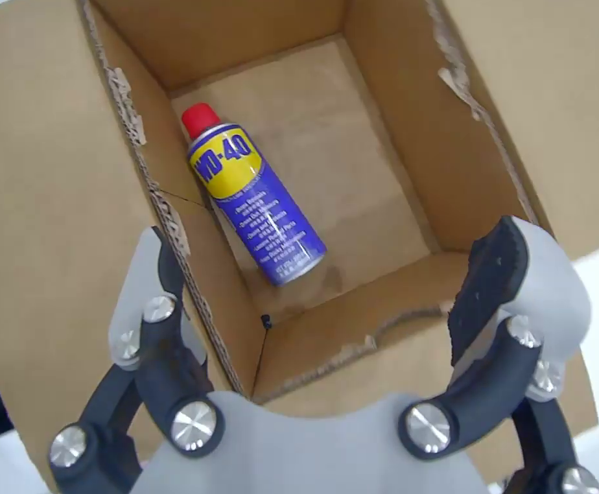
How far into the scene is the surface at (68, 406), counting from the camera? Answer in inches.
7.3 in
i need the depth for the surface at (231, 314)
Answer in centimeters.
23.9 cm
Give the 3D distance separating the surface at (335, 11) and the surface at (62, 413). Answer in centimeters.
40.4 cm
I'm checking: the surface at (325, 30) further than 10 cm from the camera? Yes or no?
yes
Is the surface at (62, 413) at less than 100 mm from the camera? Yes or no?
no
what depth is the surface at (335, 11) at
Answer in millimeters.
301 mm
